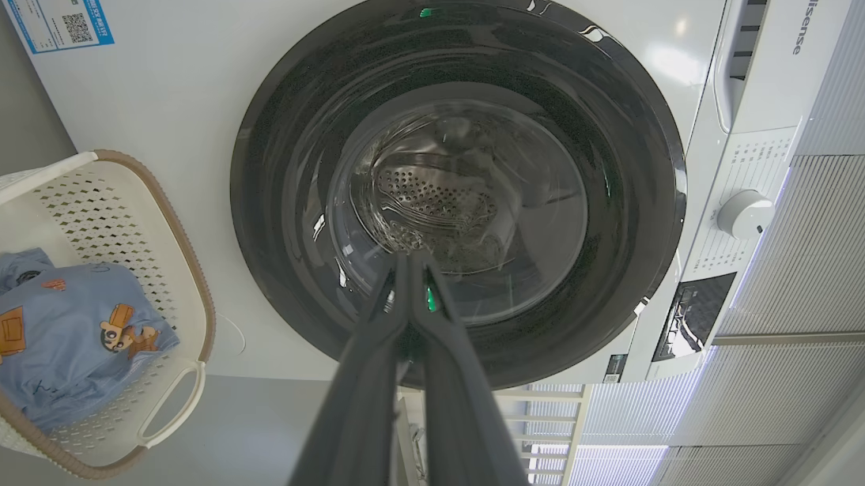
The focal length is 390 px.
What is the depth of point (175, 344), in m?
0.466
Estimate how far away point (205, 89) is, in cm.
36.8
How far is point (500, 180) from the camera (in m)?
0.429
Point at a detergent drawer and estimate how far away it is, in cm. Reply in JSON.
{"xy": [753, 21], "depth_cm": 31.0}
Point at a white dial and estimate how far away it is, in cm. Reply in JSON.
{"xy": [744, 213], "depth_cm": 39.0}
